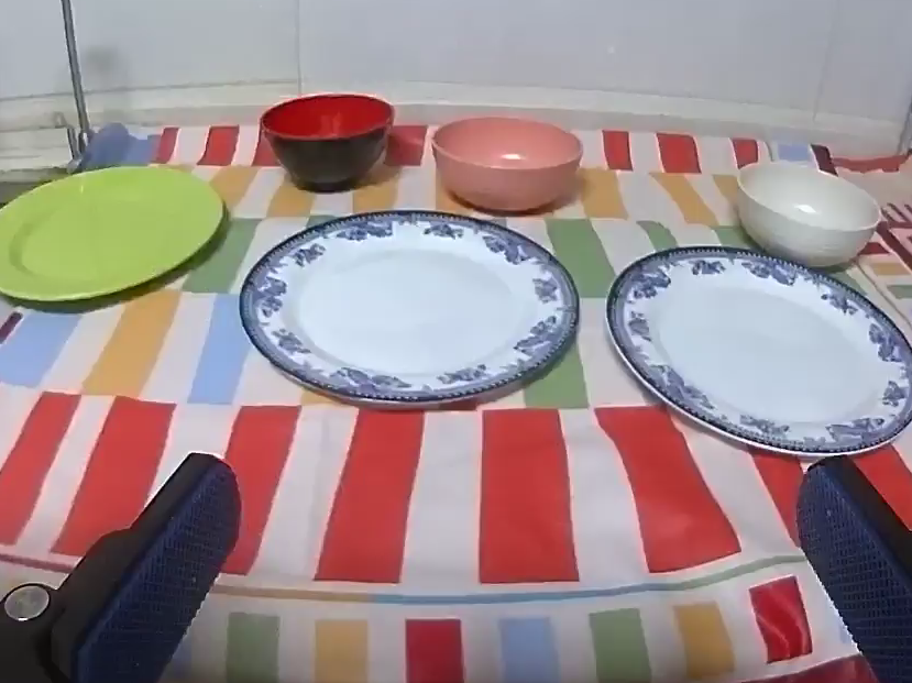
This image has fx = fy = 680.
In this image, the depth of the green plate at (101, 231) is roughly forty-five centimetres.
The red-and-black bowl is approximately nine centimetres in width.
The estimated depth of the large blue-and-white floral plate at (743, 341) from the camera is forty centimetres.
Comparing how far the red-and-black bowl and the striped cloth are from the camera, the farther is the red-and-black bowl.
